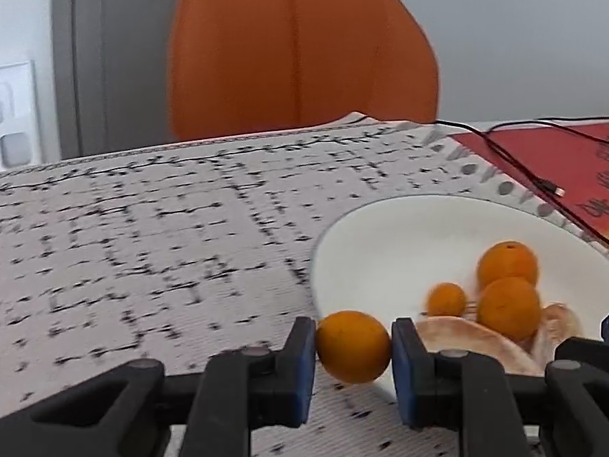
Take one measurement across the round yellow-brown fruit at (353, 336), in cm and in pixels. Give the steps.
Physical size: about 2.1 cm
Edge pixels: (353, 311), (353, 383)
Size in the image = 383 - 311 = 72 px
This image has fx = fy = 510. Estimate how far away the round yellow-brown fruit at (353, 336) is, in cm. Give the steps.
Distance from the camera = focal length * physical size / size in the image = 510 * 2.1 / 72 = 14.9 cm
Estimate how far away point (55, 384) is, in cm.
21.1
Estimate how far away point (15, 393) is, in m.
0.198
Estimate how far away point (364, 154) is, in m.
0.491
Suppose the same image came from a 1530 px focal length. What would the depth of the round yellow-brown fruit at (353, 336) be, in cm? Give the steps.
Distance from the camera = focal length * physical size / size in the image = 1530 * 2.1 / 72 = 44.6 cm
